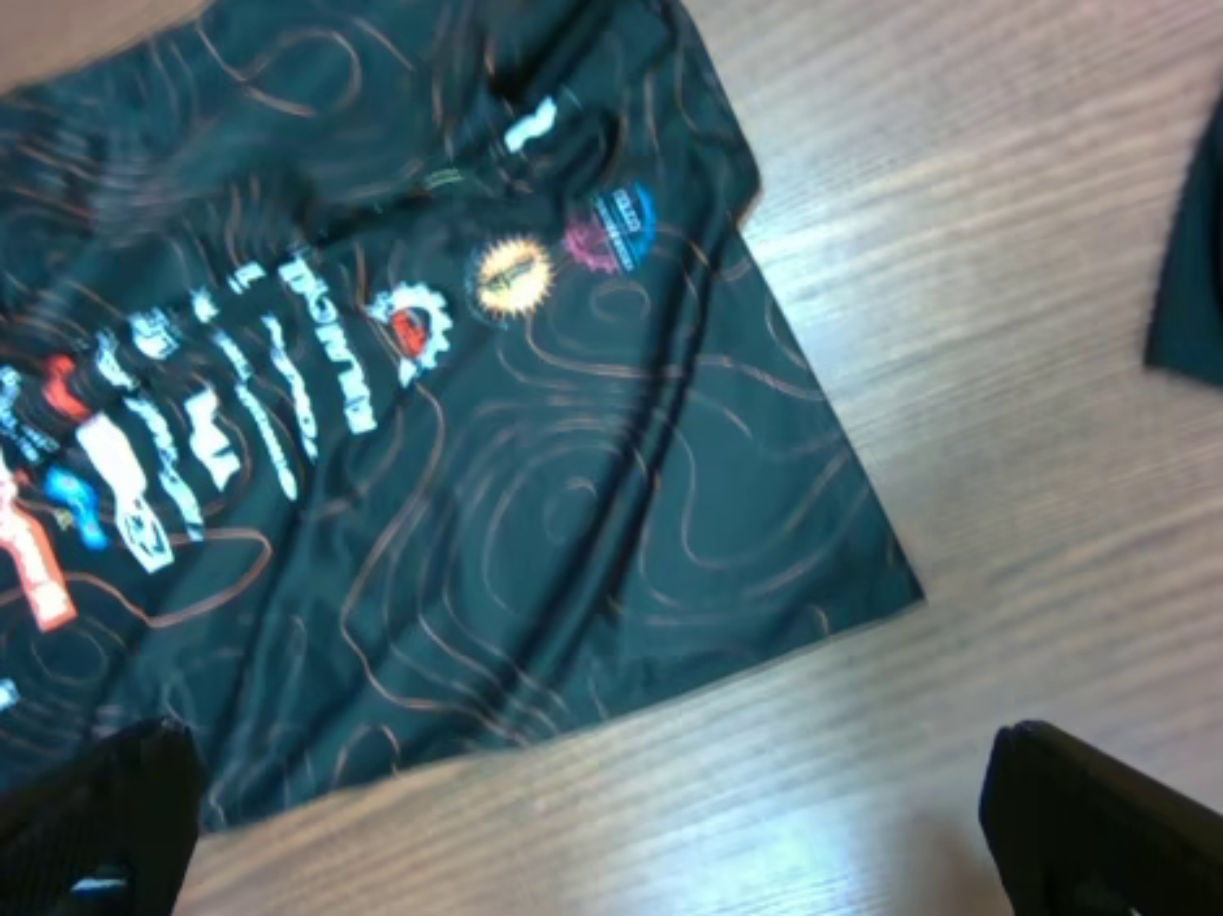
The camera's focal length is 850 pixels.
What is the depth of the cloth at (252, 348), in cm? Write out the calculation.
Actual size: about 38.6 cm
Opposite edges: (152, 40), (389, 770)
Apparent size = sqrt((389 - 152)^2 + (770 - 40)^2) = 768 px
Depth = focal length * actual size / apparent size = 850 * 38.6 / 768 = 42.7 cm
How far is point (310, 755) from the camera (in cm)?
41.6
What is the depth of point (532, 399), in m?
0.39
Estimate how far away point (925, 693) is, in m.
0.35
